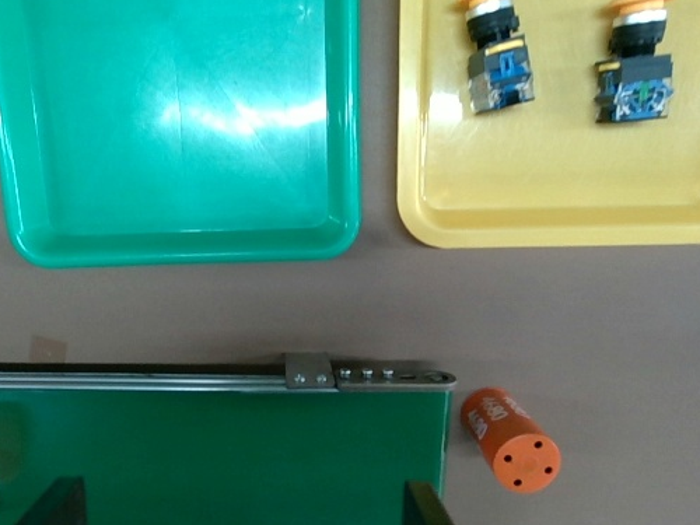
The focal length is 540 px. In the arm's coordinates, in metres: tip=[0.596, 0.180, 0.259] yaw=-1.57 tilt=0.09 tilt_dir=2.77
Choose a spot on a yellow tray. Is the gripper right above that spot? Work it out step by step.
Yellow tray: pixel (562, 205)
Going straight down, the gripper lands at: (278, 307)
Error right in the image ≈ 0.210 m
Error up in the image ≈ 0.076 m
Image right, in the arm's axes = (cos(yaw), sin(yaw)) = (cos(-1.57), sin(-1.57)) = (0.001, -1.000)
Image up, in the arm's axes = (-sin(yaw), cos(yaw)) = (1.000, 0.001)
Move = error right × image right + error up × image up = 0.210 × (0.001, -1.000) + 0.076 × (1.000, 0.001) = (0.076, -0.210) m
New position = tip + move = (0.596, 0.180) + (0.076, -0.210) = (0.672, -0.030) m
Distance to move = √(0.076² + (-0.210)²) = 0.223 m
Lined up (within 0.02 m)? 0.223 ≥ 0.02, so no
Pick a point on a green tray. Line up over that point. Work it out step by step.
Green tray: pixel (170, 115)
Going straight down, the gripper lands at: (278, 307)
Error right in the image ≈ -0.076 m
Error up in the image ≈ 0.142 m
Image right, in the arm's axes = (cos(yaw), sin(yaw)) = (cos(-1.57), sin(-1.57)) = (0.001, -1.000)
Image up, in the arm's axes = (-sin(yaw), cos(yaw)) = (1.000, 0.001)
Move = error right × image right + error up × image up = -0.076 × (0.001, -1.000) + 0.142 × (1.000, 0.001) = (0.142, 0.076) m
New position = tip + move = (0.596, 0.180) + (0.142, 0.076) = (0.738, 0.256) m
Distance to move = √(0.142² + 0.076²) = 0.161 m
Lined up to begin with (within 0.02 m)? 0.161 ≥ 0.02, so no
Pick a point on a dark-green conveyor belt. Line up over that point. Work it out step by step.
Dark-green conveyor belt: pixel (184, 464)
Going straight down, the gripper lands at: (278, 307)
Error right in the image ≈ -0.065 m
Error up in the image ≈ -0.097 m
Image right, in the arm's axes = (cos(yaw), sin(yaw)) = (cos(-1.57), sin(-1.57)) = (0.001, -1.000)
Image up, in the arm's axes = (-sin(yaw), cos(yaw)) = (1.000, 0.001)
Move = error right × image right + error up × image up = -0.065 × (0.001, -1.000) + (-0.097) × (1.000, 0.001) = (-0.097, 0.065) m
New position = tip + move = (0.596, 0.180) + (-0.097, 0.065) = (0.499, 0.245) m
Distance to move = √((-0.097)² + 0.065²) = 0.117 m
Lined up to begin with (within 0.02 m)? 0.117 ≥ 0.02, so no
